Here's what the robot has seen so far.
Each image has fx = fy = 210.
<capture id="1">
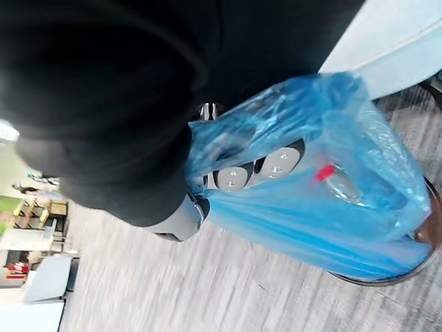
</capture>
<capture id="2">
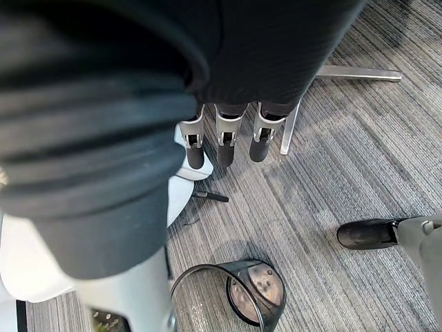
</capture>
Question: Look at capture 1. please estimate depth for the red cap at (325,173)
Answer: roughly 5.6 in

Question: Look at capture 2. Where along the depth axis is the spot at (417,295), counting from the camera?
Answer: roughly 16.8 in

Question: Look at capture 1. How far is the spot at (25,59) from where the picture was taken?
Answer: roughly 1.4 in

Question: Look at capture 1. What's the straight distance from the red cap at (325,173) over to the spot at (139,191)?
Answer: roughly 4.9 in

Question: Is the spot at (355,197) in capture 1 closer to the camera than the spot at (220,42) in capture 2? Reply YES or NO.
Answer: NO

